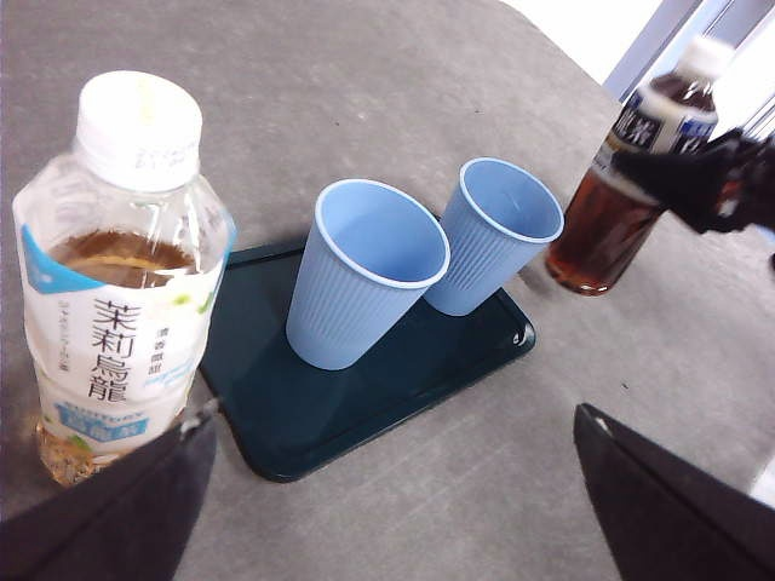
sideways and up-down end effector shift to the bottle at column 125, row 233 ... 7.9 centimeters to the left and 3.1 centimeters up
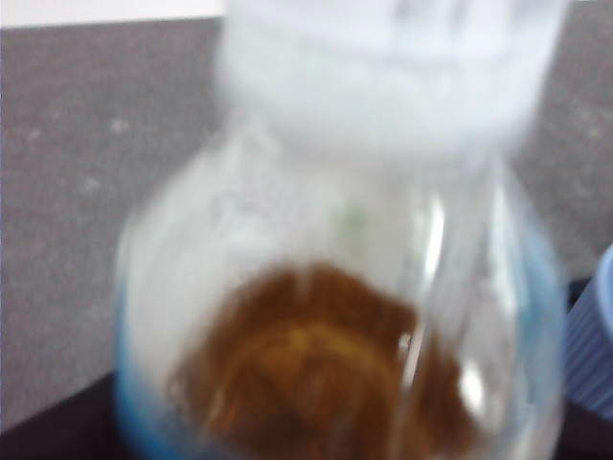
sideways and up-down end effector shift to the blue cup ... 9.0 centimeters to the right and 2.1 centimeters down
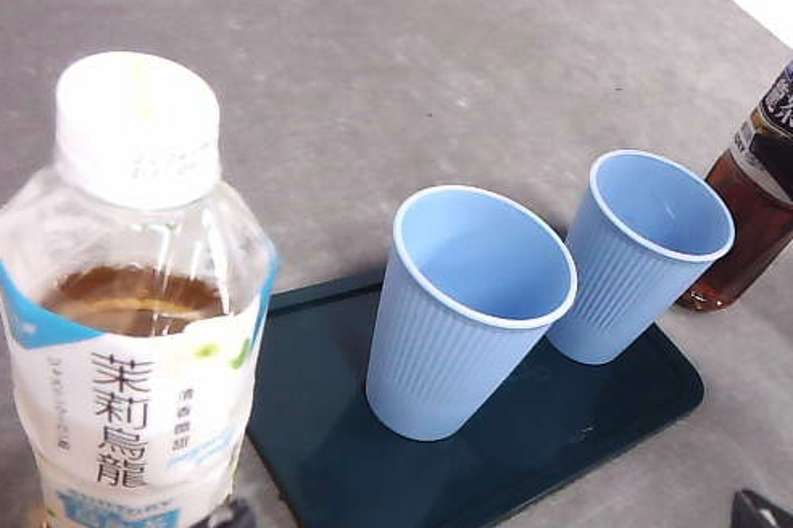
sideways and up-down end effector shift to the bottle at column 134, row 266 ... 8.0 centimeters to the left and 3.0 centimeters up
